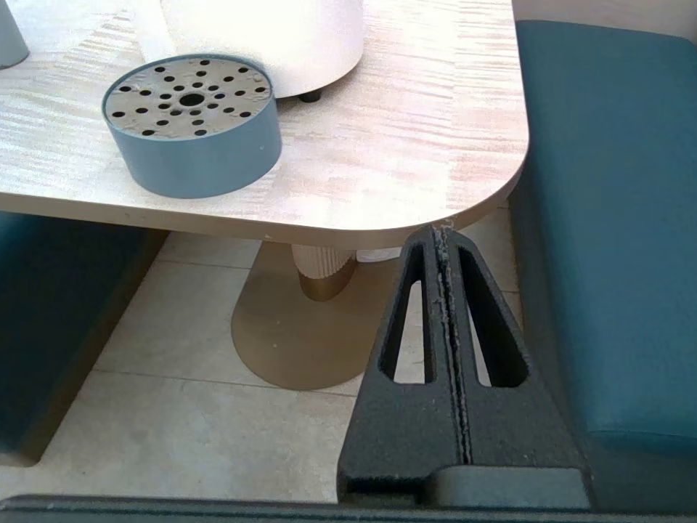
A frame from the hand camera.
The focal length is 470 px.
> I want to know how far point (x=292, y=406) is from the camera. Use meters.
Point (x=292, y=406) has a depth from the camera of 0.977 m.
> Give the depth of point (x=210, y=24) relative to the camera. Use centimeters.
Seen from the camera, point (x=210, y=24) lies at a depth of 35.6 cm.
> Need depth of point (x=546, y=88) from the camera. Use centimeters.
Point (x=546, y=88) sits 98.6 cm from the camera.
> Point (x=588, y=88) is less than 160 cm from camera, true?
yes
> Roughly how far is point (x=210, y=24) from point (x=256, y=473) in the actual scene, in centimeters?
Measured in 3D, the distance from point (x=210, y=24) to point (x=256, y=473) is 79.5 cm.
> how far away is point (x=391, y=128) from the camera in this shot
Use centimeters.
Point (x=391, y=128) appears at a camera distance of 39.2 cm.
